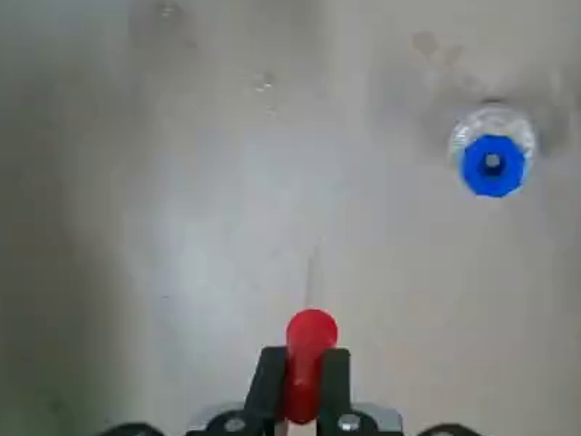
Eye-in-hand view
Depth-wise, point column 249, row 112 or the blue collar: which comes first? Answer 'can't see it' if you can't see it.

The nearer one is the blue collar.

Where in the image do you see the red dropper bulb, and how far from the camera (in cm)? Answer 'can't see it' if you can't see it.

column 307, row 346, 15.4cm

